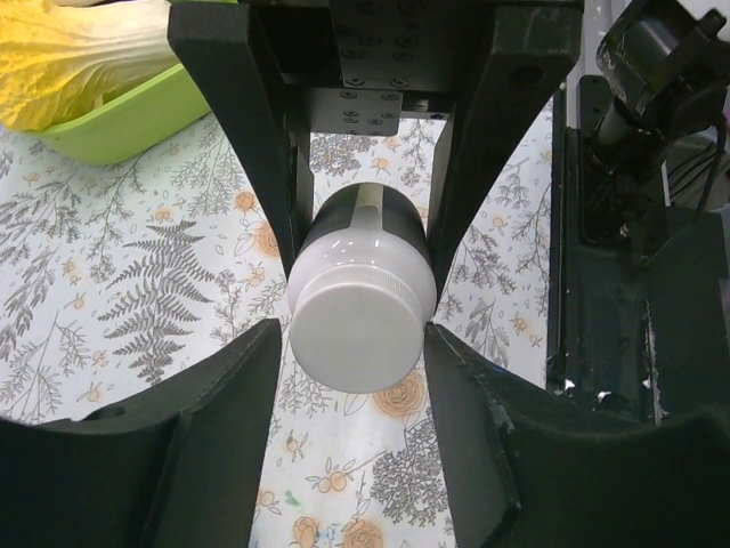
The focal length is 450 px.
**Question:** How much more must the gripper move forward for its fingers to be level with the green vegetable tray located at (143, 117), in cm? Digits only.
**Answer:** 29.8

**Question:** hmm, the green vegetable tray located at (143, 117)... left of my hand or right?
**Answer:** left

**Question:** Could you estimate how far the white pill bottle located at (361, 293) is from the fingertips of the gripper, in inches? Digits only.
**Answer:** 1.1

